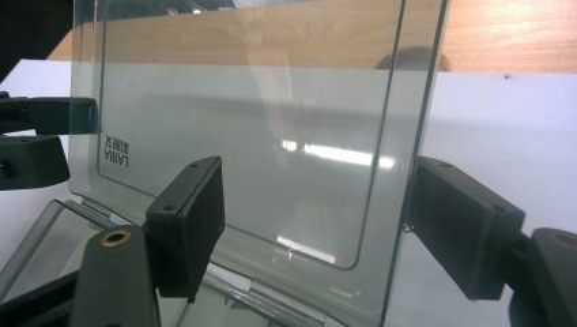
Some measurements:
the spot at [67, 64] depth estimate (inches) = 14.6
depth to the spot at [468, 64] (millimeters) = 189
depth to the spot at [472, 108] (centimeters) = 15.3
